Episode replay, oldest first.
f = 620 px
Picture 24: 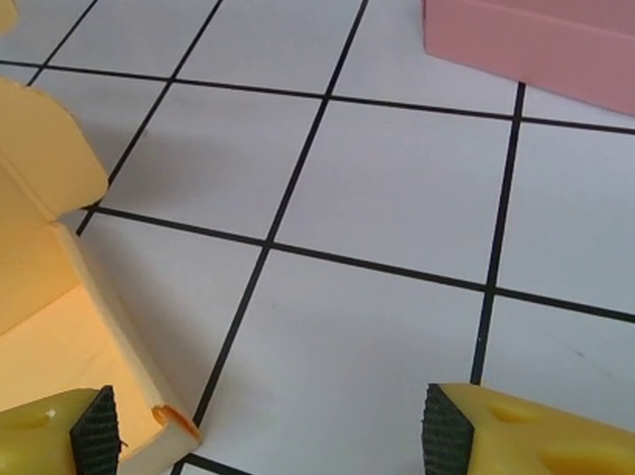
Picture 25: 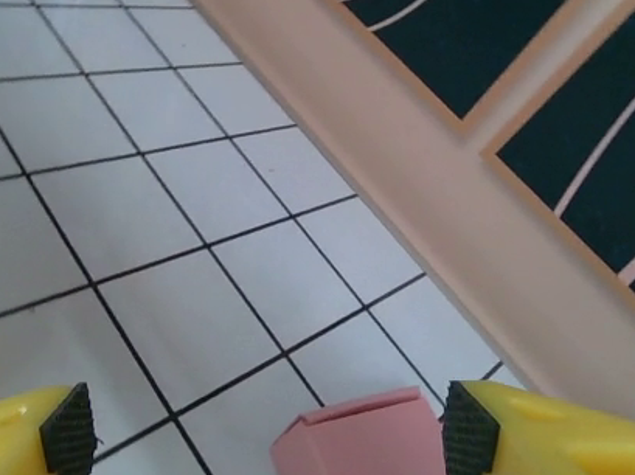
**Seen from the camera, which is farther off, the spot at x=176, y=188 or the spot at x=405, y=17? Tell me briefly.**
That would be the spot at x=405, y=17.

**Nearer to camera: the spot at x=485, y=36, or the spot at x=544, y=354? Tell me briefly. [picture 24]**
That's the spot at x=544, y=354.

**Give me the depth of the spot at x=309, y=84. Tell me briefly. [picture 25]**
It's 66.1cm away.

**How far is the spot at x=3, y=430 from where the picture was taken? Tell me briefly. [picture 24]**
7.3cm.

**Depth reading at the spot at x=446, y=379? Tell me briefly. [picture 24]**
Approximately 24.7cm.

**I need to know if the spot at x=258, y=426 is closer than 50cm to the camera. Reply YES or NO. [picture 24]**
YES

